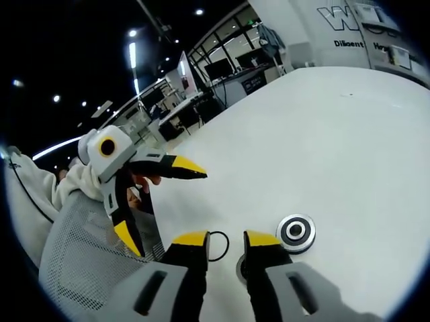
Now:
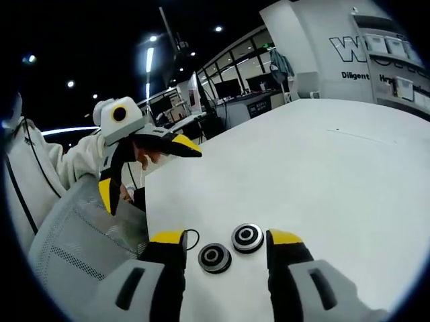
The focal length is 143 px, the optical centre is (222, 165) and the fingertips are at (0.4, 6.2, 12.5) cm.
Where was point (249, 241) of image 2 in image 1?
[301, 240]
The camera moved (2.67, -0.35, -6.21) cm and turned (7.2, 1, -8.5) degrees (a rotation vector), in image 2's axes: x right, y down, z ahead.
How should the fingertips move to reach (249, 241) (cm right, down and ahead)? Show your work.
In image 1: (301, 240)
Lens distortion: too large to triangulate
Depth by eye ≈ 16.0 cm
Right of the camera ≈ 3.5 cm
Down from the camera ≈ 9.7 cm
Offset = (right, down, depth) - fingertips = (3.5, 9.7, 16.0) - (0.4, 6.2, 12.5) = (3.1, 3.5, 3.5) cm
Between the fingers? no
